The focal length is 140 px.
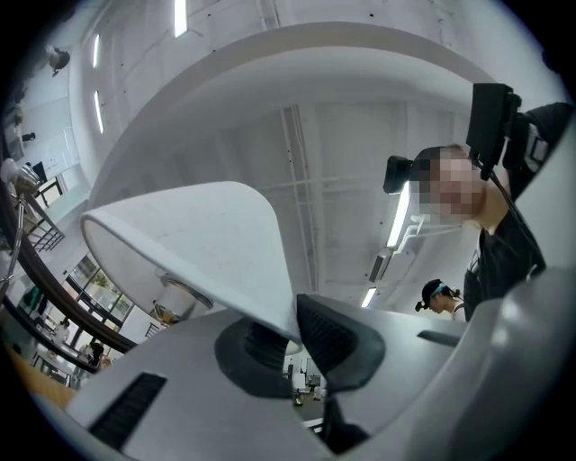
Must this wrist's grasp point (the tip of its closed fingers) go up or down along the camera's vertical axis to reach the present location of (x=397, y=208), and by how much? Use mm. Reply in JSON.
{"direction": "up", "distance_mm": 373}

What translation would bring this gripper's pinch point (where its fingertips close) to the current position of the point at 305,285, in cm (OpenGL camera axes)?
(47.9, -165.9, -391.6)

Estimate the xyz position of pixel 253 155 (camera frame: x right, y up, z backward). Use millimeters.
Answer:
(-603, 1249, -2052)

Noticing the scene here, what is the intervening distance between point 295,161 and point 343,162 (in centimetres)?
74.5

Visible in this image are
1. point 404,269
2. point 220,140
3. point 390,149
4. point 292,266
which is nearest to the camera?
point 390,149

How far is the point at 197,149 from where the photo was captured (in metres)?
2.03

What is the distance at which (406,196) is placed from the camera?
1511 millimetres

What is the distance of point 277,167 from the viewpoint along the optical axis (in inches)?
83.44

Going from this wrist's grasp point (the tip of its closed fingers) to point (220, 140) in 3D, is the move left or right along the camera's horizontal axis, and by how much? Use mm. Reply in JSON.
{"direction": "left", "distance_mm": 1178}

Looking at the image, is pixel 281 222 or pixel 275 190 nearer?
pixel 275 190

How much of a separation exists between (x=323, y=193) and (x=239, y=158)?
1.57 metres

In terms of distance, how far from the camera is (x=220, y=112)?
1.61m

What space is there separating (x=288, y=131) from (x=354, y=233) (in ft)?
7.29

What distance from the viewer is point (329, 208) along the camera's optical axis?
7.995 ft

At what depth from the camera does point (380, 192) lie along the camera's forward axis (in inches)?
81.24

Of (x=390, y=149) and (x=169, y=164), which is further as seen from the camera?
(x=169, y=164)

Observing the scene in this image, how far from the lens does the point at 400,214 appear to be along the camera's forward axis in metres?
1.68

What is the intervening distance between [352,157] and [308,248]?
6.630 ft

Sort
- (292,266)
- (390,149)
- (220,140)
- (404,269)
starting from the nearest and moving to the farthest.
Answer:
(390,149) → (220,140) → (404,269) → (292,266)

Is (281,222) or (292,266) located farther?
(292,266)

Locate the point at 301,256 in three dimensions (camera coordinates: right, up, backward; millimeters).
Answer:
(272, -620, -3248)

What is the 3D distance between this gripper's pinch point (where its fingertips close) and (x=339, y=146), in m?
2.25

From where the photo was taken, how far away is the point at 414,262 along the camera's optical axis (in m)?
2.54

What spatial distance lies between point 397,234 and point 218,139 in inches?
132.88

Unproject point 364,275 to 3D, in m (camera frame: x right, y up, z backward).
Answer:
(2.090, -1.265, -3.415)

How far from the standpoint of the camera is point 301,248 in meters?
3.09

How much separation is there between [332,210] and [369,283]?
273.4 centimetres
